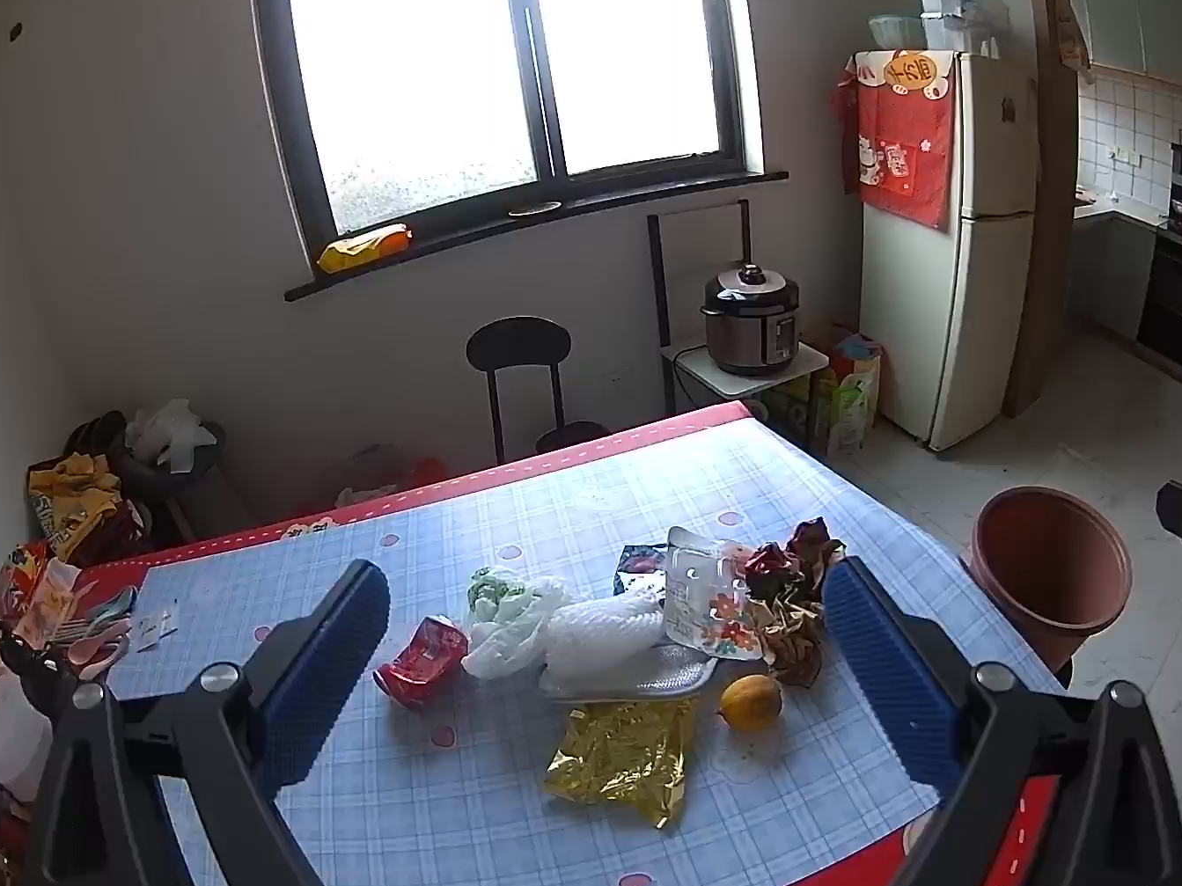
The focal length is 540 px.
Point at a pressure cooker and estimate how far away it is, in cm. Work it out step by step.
Pixel: (748, 321)
Opposite edges: (750, 263), (750, 376)
Apparent size = 376 - 263 = 113 px
True size ~ 31.9 cm
Distance = focal length * true size / apparent size = 540 * 31.9 / 113 = 152.4 cm
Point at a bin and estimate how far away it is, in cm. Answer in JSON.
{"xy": [1052, 567], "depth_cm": 59.6}
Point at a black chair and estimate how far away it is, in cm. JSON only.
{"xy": [519, 342], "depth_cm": 121.7}
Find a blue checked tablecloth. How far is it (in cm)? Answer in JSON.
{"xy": [448, 837], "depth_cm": 34.4}
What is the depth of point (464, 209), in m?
1.437
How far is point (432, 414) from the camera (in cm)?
154.8
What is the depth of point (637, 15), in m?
1.381
